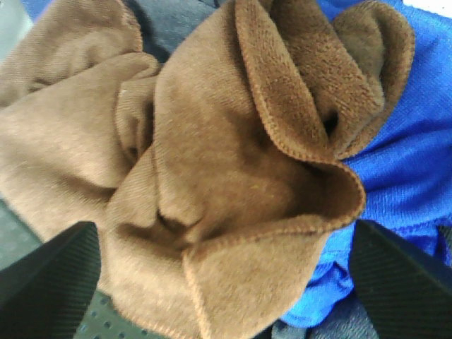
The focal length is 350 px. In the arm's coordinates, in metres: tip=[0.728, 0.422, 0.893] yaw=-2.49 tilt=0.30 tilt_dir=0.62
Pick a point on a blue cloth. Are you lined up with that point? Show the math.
Blue cloth: pixel (409, 155)
Where the gripper would land: (251, 190)
Gap right in the image ~ 0.067 m
Gap up in the image ~ 0.018 m
Image right, in the arm's axes = (cos(yaw), sin(yaw)) = (cos(-2.49), sin(-2.49)) = (-0.795, -0.606)
Image up, in the arm's axes = (-sin(yaw), cos(yaw)) = (0.606, -0.795)
Move = gap right * image right + gap up * image up = 0.067 * (-0.795, -0.606) + 0.018 * (0.606, -0.795) = (-0.042, -0.055) m
Target = tip + move = (0.728, 0.422) + (-0.042, -0.055) = (0.686, 0.367) m
Length of the move = sqrt((-0.042)**2 + (-0.055)**2) = 0.069 m
Lined up (within 0.02 m)? 0.069 >= 0.02, so no
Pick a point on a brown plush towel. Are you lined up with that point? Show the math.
Brown plush towel: pixel (212, 169)
Where the gripper would land: (251, 190)
Gap right in the image ~ -0.020 m
Gap up in the image ~ 0.007 m
Image right, in the arm's axes = (cos(yaw), sin(yaw)) = (cos(-2.49), sin(-2.49)) = (-0.795, -0.606)
Image up, in the arm's axes = (-sin(yaw), cos(yaw)) = (0.606, -0.795)
Move = gap right * image right + gap up * image up = -0.020 * (-0.795, -0.606) + 0.007 * (0.606, -0.795) = (0.020, 0.007) m
Target = tip + move = (0.728, 0.422) + (0.020, 0.007) = (0.748, 0.429) m
Length of the move = sqrt(0.020**2 + 0.007**2) = 0.021 m
Lined up (within 0.02 m)? 0.021 >= 0.02, so no
